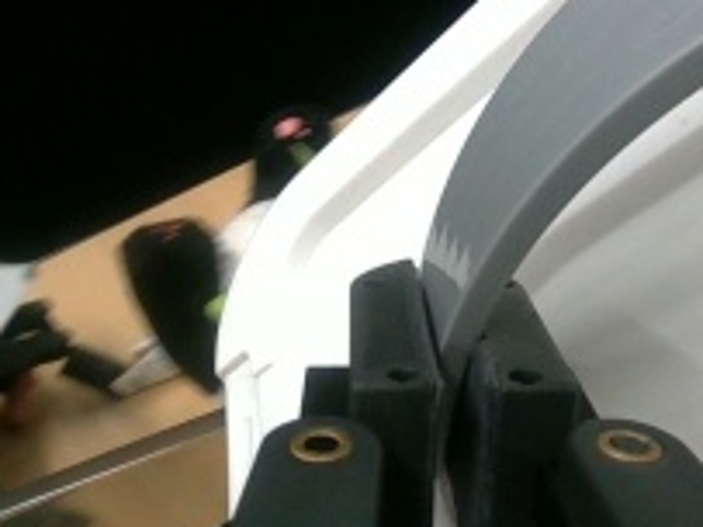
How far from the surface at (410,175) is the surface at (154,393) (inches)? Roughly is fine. 12 inches
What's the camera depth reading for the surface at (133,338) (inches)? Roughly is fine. 19 inches
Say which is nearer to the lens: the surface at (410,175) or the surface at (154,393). the surface at (410,175)
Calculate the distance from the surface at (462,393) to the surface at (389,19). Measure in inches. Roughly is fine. 26 inches
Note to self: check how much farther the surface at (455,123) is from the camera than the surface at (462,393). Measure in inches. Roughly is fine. 4 inches
